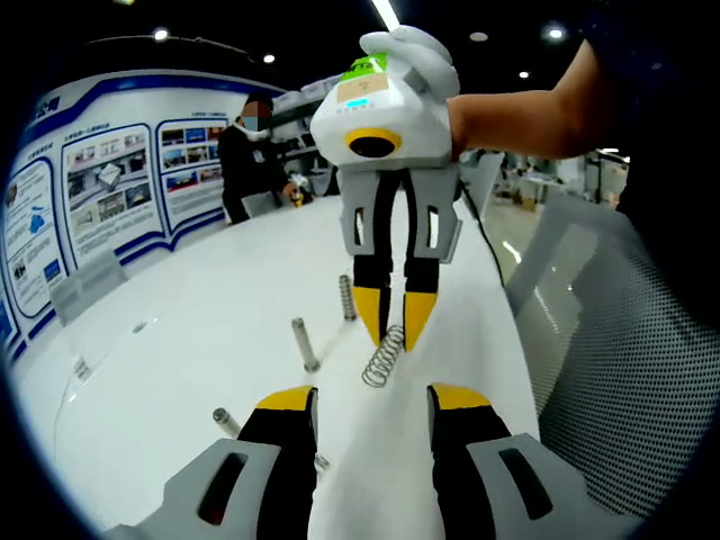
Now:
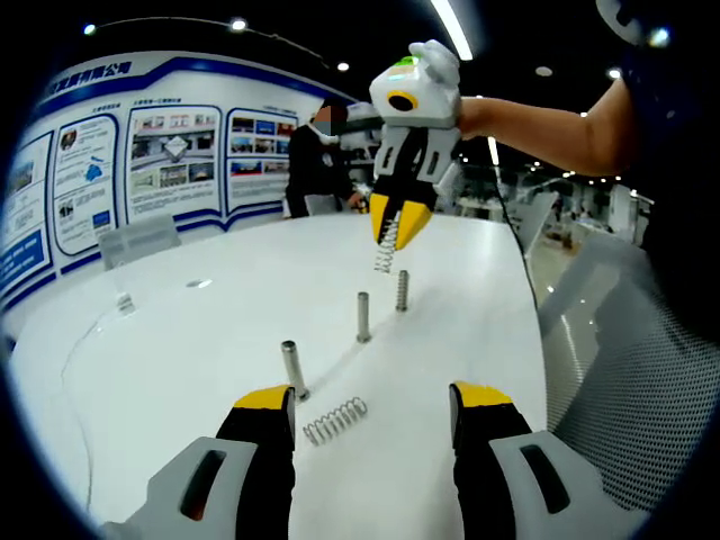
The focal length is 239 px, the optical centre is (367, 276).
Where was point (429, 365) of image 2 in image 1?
[391, 386]
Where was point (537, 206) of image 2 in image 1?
[483, 168]
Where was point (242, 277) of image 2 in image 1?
[183, 309]
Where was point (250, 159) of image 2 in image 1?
[184, 170]
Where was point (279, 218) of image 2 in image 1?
[222, 226]
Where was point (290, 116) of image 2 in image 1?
[219, 118]
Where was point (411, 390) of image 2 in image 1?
[375, 424]
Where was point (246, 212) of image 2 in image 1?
[189, 226]
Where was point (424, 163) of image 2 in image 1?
moved
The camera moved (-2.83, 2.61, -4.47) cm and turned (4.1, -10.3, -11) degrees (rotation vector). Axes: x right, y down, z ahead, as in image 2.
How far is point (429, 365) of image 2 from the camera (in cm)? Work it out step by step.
Same point in image 1: (391, 386)
Lens distortion: too large to triangulate
Estimated depth: about 22.9 cm
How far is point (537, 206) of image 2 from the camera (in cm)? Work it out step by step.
Same point in image 1: (483, 168)
Lens distortion: too large to triangulate
Estimated depth: about 98.5 cm
